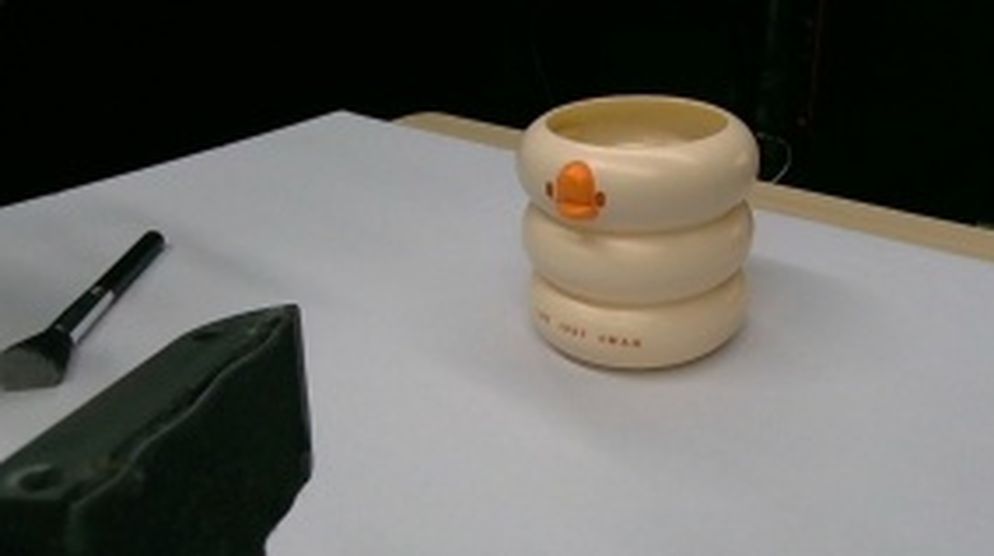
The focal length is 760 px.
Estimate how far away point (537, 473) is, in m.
0.275
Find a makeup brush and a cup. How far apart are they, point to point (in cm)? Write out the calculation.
Makeup brush: at (26, 368), depth ≈ 32.5 cm
Cup: at (635, 162), depth ≈ 28.4 cm
Difference across the image ≈ 27.3 cm
Depth difference = 32.5 − 28.4 = 4.1 cm
Distance = √(difference across the image² + depth difference²) = √(27.3² + 4.1²) = 27.6 cm
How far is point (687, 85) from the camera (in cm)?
152.6
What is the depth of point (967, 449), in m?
0.278
